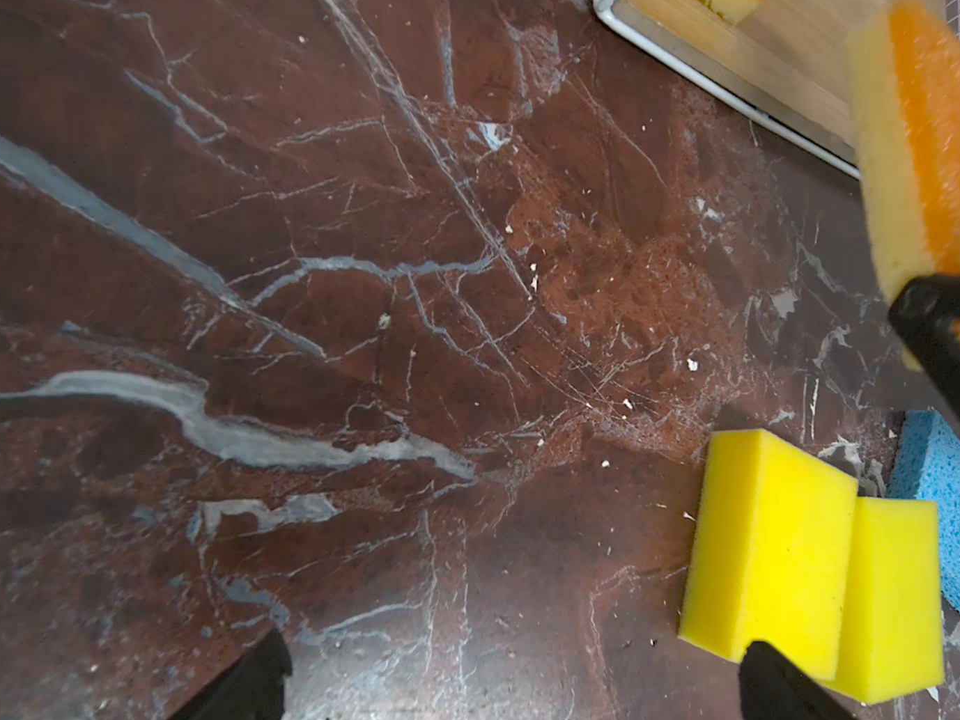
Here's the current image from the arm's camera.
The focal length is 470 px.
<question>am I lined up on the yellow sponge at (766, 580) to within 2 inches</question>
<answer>no</answer>
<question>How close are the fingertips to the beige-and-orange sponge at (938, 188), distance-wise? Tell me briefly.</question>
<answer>Looks like 7.4 inches.</answer>
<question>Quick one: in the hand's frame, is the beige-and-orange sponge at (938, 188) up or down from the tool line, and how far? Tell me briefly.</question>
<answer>The gripper should go 3.1 inches up.</answer>
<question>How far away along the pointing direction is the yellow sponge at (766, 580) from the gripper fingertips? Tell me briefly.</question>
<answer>I'd say 3.0 inches.</answer>
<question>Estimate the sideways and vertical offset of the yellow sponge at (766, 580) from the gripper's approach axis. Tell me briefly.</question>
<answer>Move the gripper 4.1 inches right and 2.2 inches down.</answer>
